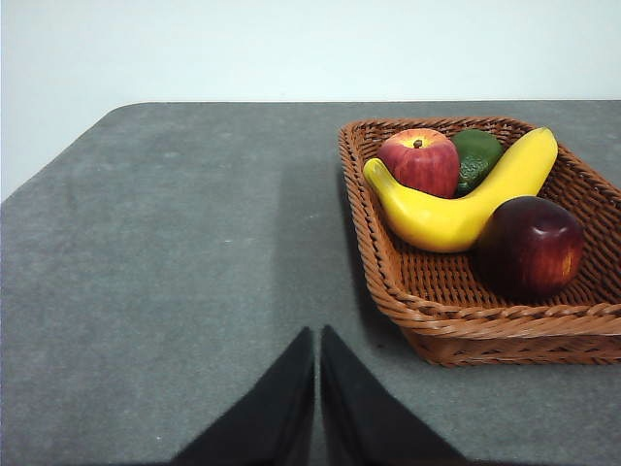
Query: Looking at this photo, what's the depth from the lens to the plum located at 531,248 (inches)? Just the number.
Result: 10.5
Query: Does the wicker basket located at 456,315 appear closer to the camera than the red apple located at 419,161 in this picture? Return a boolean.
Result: True
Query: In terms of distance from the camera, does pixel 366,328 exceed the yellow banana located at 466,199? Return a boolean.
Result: False
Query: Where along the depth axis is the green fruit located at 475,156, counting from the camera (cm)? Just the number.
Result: 37.9
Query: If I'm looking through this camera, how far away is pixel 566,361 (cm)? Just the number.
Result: 25.4
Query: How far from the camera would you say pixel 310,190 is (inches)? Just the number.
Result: 17.5
